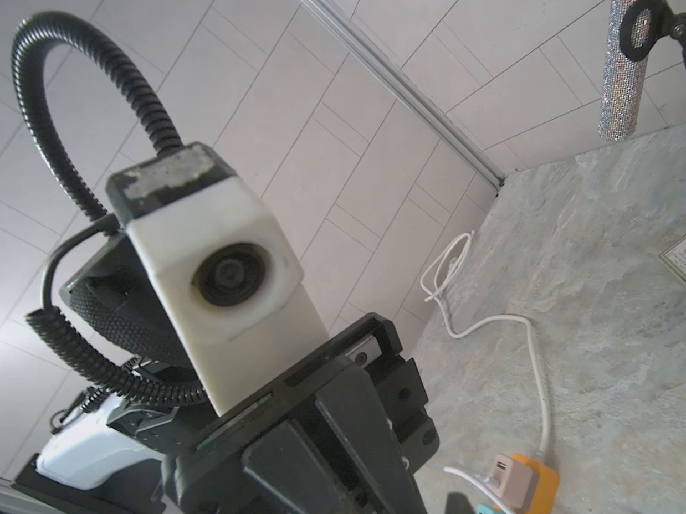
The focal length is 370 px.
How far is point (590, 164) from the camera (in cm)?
64.8
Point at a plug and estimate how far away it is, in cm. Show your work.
Position in the image: (516, 479)
Edges: (489, 472), (533, 494)
Size in pixels = sqrt((533 - 489)**2 + (494 - 472)**2) = 49 px
Actual size ~ 5.1 cm
Depth = focal length * actual size / size in pixels = 370 * 5.1 / 49 = 38.5 cm
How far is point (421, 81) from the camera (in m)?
0.791
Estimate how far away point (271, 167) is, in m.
0.772
